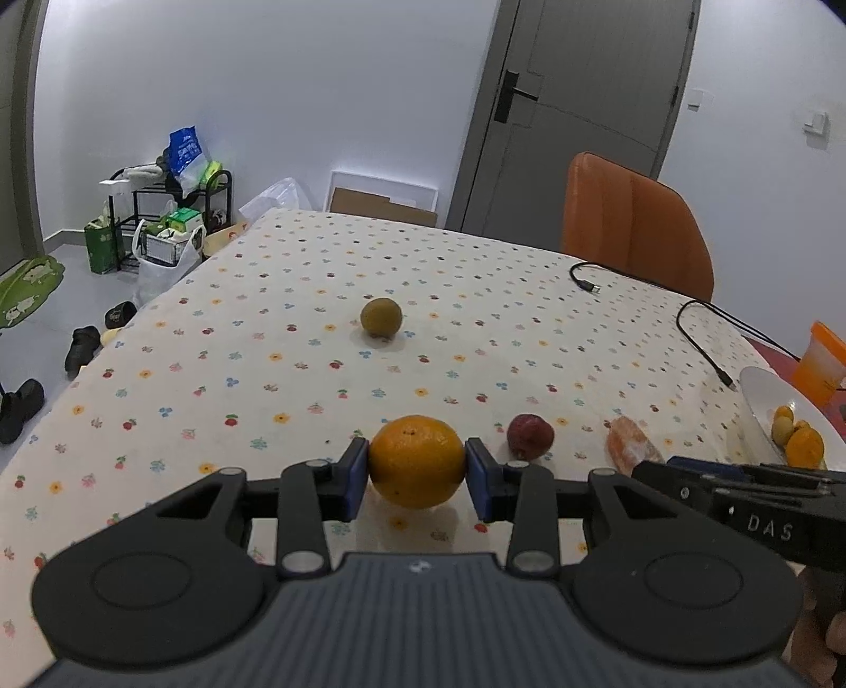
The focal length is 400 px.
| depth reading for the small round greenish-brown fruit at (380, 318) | 0.257 m |
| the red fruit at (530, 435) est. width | 0.023 m |
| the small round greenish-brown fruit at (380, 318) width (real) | 0.028 m |
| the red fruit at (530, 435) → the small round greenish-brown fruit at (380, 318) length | 0.123 m |
